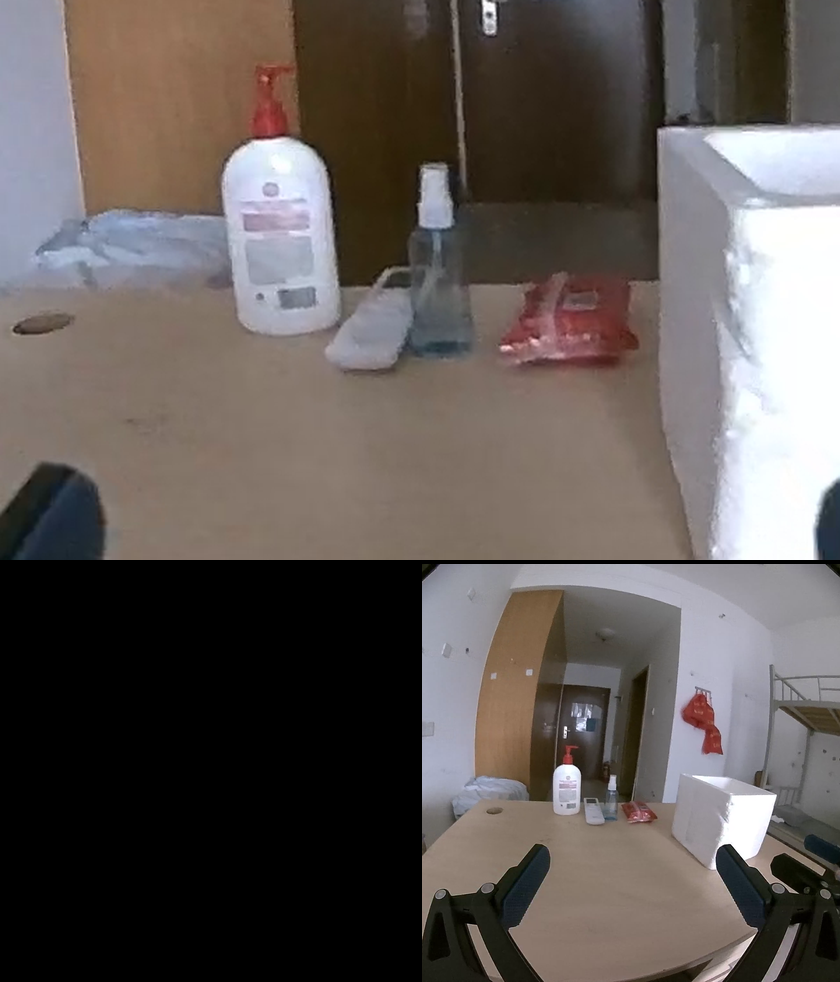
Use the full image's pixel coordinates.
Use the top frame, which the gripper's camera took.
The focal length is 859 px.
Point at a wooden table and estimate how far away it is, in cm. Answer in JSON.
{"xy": [401, 535], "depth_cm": 37.5}
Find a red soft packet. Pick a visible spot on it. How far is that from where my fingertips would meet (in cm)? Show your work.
Where the fingertips would meet: pixel (466, 462), depth ~ 12.9 cm
Red soft packet: pixel (572, 321), depth ~ 54.1 cm
Ahead = object depth - fingertip depth = 54.1 - 12.9 = 41.2 cm
Right of the fingertips ~ 7.1 cm
Down from the fingertips ~ 2.4 cm
Distance = sqrt(ahead**2 + right**2 + down**2) = sqrt(41.2**2 + 7.1**2 + 2.4**2) = 41.9 cm
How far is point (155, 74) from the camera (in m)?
1.886
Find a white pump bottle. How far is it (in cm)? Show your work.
Position in the image: (283, 247)
Opposite edges: (222, 207), (330, 194)
Span in the image = sqrt((330 - 222)**2 + (207 - 194)**2) = 109 px
Real span ~ 8.2 cm
Distance = focal length * real span / span in the image = 859 * 8.2 / 109 = 64.6 cm
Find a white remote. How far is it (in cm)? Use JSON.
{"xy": [369, 333], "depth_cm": 58.1}
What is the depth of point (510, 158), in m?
4.340
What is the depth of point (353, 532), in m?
0.377
